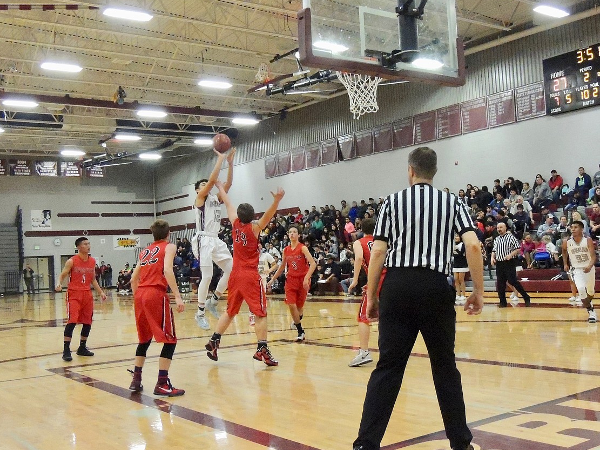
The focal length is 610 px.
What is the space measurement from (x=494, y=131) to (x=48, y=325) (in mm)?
13793

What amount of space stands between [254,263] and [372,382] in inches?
143

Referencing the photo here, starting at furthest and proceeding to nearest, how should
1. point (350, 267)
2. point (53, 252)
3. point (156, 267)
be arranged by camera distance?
point (53, 252) > point (350, 267) > point (156, 267)

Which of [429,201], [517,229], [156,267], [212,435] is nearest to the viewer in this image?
[429,201]

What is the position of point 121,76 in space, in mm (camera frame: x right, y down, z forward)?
(-6561, -5452, 22482)

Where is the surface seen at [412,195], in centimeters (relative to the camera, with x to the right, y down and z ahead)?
(62, -16, 337)

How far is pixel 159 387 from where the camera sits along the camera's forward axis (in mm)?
5488

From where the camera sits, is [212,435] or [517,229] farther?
[517,229]

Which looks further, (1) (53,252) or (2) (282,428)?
(1) (53,252)

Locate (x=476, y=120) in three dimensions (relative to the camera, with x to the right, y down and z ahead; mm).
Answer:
(5609, -3321, 19461)

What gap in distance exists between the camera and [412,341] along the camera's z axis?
3.30 meters

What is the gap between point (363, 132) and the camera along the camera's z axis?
2321 cm

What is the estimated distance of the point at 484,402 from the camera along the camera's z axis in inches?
181

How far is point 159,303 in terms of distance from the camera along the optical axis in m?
5.63

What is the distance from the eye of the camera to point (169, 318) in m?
5.66

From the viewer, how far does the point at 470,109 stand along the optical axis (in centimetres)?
1962

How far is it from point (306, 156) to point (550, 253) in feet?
42.0

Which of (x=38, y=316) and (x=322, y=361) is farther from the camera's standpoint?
(x=38, y=316)

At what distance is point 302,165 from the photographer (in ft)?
85.5

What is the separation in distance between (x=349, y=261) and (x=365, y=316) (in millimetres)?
13374

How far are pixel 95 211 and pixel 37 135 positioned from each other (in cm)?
848

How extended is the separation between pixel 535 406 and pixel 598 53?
46.9ft

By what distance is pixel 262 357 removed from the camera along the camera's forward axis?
6.66 metres
